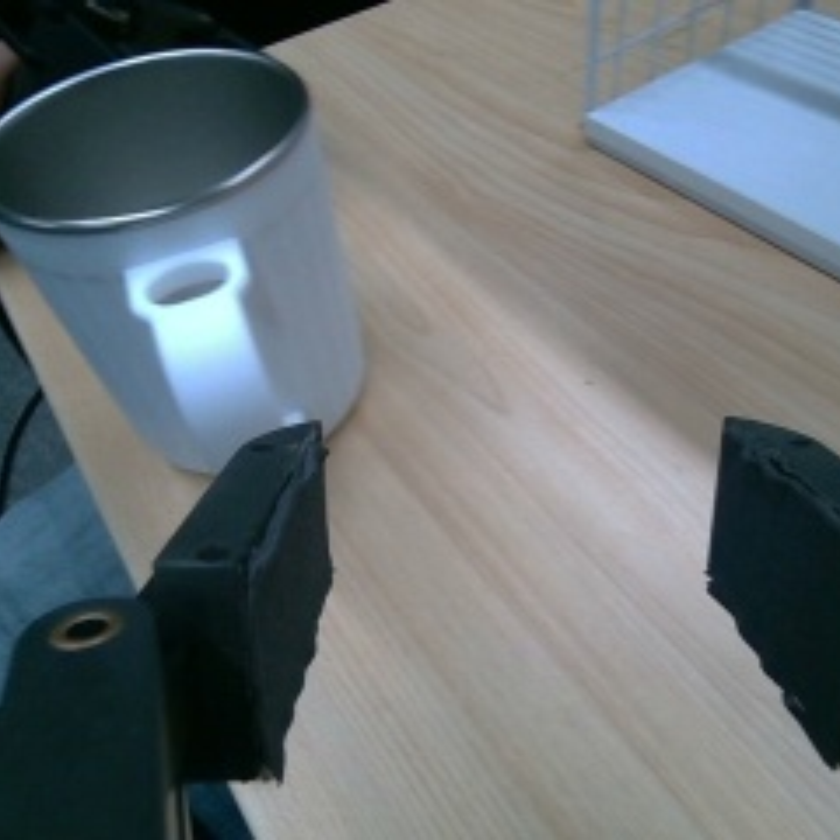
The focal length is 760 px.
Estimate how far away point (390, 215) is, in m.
0.331
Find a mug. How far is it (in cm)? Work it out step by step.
Location: (145, 173)
Endpoints: (53, 307), (329, 206)
Size in the image = √((329 - 53)² + (307 - 206)²) = 294 px
Actual size ≈ 7.3 cm
Distance = focal length · actual size / size in the image = 760 · 7.3 / 294 = 18.9 cm
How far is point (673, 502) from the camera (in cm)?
22.5
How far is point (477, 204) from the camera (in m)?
0.330
